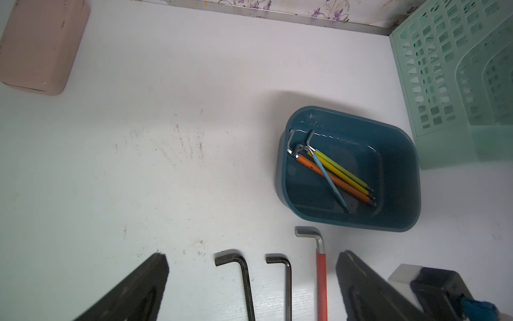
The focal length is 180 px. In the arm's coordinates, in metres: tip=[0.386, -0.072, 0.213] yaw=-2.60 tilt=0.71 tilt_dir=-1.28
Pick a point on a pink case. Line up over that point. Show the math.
Pink case: pixel (45, 27)
Where the gripper would land: (226, 220)
Error right in the image ≈ -0.268 m
Error up in the image ≈ 0.256 m
Image right, in the arm's axes = (cos(yaw), sin(yaw)) = (cos(-2.60), sin(-2.60)) = (-0.857, -0.516)
Image up, in the arm's axes = (-sin(yaw), cos(yaw)) = (0.516, -0.857)
Move = error right × image right + error up × image up = -0.268 × (-0.857, -0.516) + 0.256 × (0.516, -0.857) = (0.362, -0.081) m
Goal = tip + move = (0.386, -0.072) + (0.362, -0.081) = (0.748, -0.153) m
Length of the move = √(0.362² + (-0.081)²) = 0.371 m
Lined up to begin with (within 0.02 m)? 0.371 ≥ 0.02, so no
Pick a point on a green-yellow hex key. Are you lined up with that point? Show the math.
Green-yellow hex key: pixel (353, 181)
Where the gripper would land: (226, 220)
Error right in the image ≈ 0.231 m
Error up in the image ≈ 0.062 m
Image right, in the arm's axes = (cos(yaw), sin(yaw)) = (cos(-2.60), sin(-2.60)) = (-0.857, -0.516)
Image up, in the arm's axes = (-sin(yaw), cos(yaw)) = (0.516, -0.857)
Move = error right × image right + error up × image up = 0.231 × (-0.857, -0.516) + 0.062 × (0.516, -0.857) = (-0.166, -0.172) m
Goal = tip + move = (0.386, -0.072) + (-0.166, -0.172) = (0.220, -0.244) m
Length of the move = √((-0.166)² + (-0.172)²) = 0.239 m
Lined up (within 0.02 m)? 0.239 ≥ 0.02, so no
